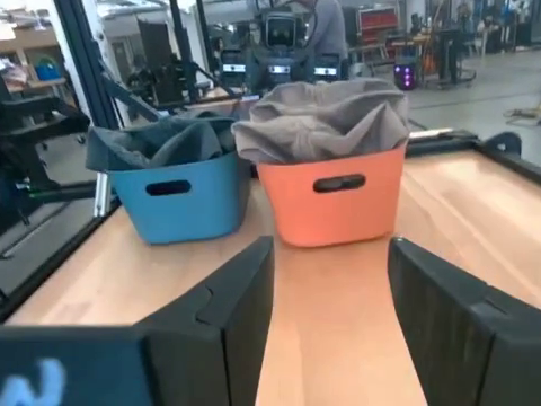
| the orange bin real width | 156 millimeters |
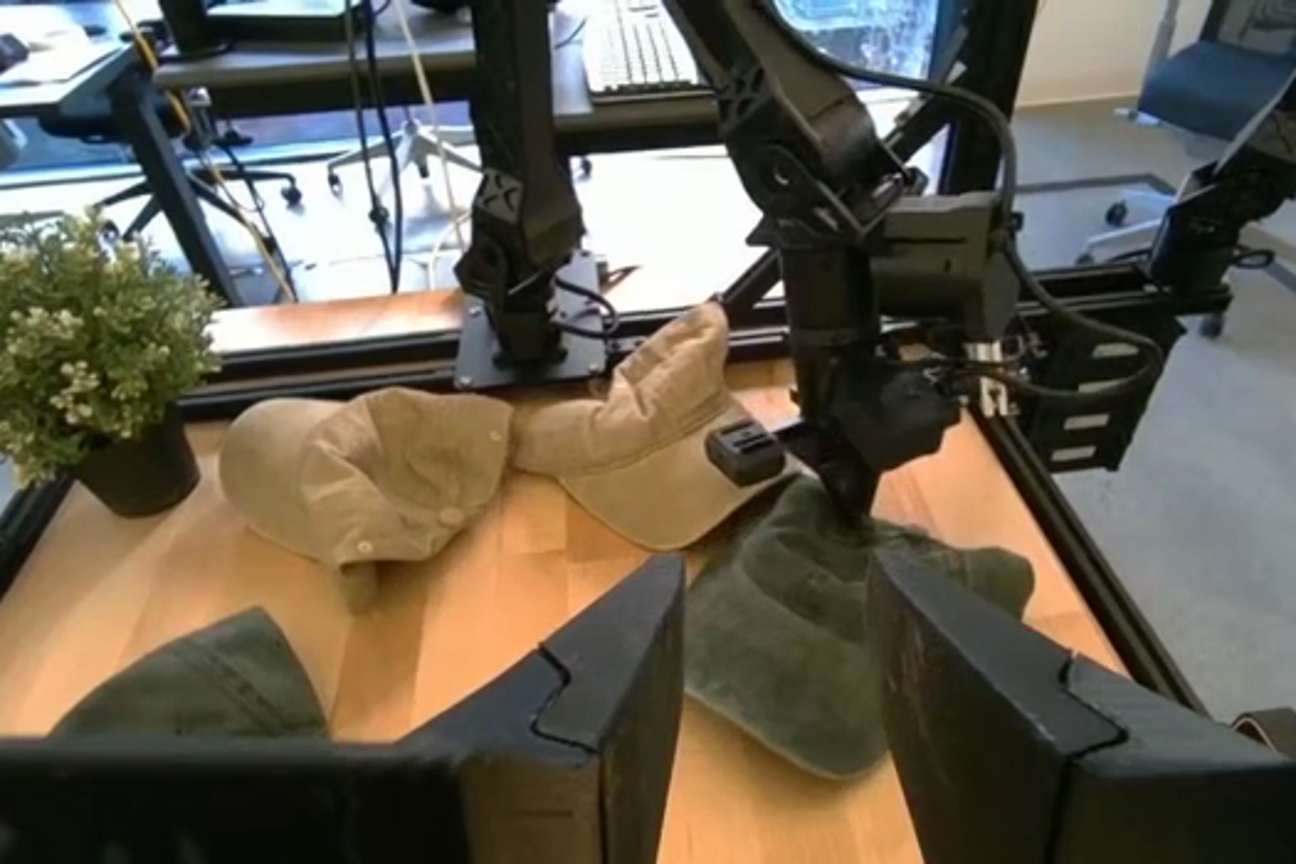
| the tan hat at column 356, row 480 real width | 150 millimeters |
